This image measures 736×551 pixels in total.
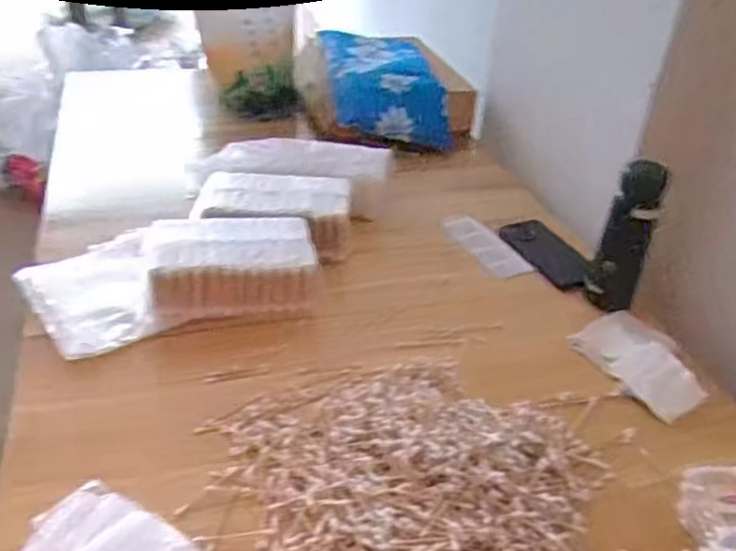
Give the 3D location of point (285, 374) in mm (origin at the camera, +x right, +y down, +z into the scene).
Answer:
(-88, 105, 733)

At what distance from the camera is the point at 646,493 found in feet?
2.14

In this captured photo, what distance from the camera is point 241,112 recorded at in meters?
1.23

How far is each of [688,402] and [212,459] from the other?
464mm

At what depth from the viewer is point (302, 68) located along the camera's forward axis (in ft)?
4.51

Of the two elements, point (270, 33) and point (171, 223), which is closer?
point (171, 223)

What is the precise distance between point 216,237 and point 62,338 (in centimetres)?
20.5

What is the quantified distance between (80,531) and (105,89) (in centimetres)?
107.7

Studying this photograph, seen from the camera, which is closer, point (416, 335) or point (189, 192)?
point (416, 335)

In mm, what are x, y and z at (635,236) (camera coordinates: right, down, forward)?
(305, -44, 791)

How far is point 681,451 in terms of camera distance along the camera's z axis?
74.5cm

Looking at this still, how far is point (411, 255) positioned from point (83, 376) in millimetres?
418

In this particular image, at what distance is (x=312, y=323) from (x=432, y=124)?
0.52 m

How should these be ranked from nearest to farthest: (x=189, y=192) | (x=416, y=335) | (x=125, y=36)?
1. (x=416, y=335)
2. (x=189, y=192)
3. (x=125, y=36)

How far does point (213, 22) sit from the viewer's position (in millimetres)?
1197

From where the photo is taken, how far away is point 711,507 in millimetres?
573

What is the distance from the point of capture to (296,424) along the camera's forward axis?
67.3 cm

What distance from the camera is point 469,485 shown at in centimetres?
59.7

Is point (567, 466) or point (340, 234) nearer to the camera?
point (567, 466)

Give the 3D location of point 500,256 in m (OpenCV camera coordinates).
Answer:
(0.176, -0.025, 0.918)

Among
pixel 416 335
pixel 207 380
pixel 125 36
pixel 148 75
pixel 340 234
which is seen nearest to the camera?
pixel 207 380

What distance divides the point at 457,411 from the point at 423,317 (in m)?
0.17

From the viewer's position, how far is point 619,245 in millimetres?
805
